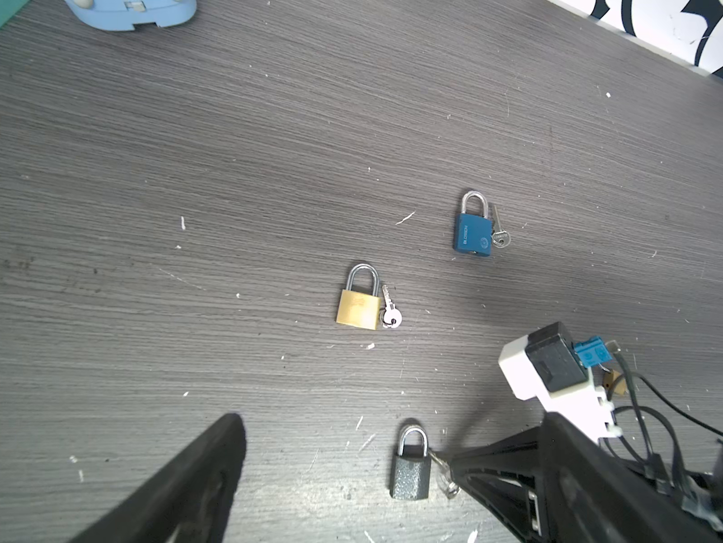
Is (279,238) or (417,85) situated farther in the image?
(417,85)

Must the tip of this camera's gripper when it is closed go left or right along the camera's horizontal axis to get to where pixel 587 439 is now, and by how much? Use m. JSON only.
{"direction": "right", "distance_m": 0.051}

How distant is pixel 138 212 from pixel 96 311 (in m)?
0.07

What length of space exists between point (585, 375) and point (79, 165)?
1.230ft

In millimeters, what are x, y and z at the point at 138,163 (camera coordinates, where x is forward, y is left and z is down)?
(252, 173, -80)

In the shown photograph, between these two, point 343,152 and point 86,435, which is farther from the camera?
point 343,152

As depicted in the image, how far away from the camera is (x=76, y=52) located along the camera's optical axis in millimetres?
253

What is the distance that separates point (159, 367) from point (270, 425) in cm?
9.0

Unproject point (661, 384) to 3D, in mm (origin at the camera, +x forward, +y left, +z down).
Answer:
(332, -357, 126)

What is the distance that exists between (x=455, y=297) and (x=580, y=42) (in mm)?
403

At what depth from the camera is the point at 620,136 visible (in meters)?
0.38

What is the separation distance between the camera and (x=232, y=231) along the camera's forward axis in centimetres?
25.9

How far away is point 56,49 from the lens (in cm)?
25.0

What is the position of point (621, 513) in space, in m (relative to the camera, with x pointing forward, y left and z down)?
(0.060, -0.054, 0.047)

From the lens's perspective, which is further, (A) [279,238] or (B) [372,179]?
(B) [372,179]

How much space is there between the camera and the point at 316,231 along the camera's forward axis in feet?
0.90

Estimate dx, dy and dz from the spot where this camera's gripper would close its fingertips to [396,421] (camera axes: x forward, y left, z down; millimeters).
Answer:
(169, -24, 73)

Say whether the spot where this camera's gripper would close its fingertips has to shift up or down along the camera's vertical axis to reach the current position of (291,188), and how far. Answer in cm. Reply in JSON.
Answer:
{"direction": "up", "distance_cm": 11.6}

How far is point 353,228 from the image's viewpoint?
28.0cm

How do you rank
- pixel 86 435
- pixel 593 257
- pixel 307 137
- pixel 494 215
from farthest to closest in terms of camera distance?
1. pixel 593 257
2. pixel 494 215
3. pixel 307 137
4. pixel 86 435

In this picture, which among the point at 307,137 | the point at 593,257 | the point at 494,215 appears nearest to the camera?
the point at 307,137

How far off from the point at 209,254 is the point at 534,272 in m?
0.32

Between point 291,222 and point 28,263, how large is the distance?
0.17 metres

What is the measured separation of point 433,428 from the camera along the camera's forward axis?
10.65 inches

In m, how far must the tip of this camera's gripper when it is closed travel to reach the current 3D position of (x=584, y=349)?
0.15

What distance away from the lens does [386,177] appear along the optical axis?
29.4cm

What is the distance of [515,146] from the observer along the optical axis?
336 millimetres
